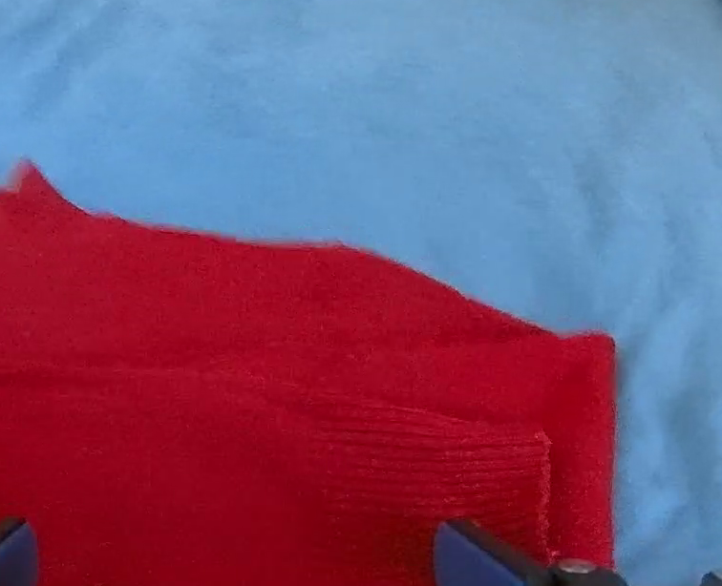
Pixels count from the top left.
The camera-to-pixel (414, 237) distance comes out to 21.6 cm.
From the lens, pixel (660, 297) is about 19.7 cm away.
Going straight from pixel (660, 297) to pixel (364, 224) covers 9.3 cm.
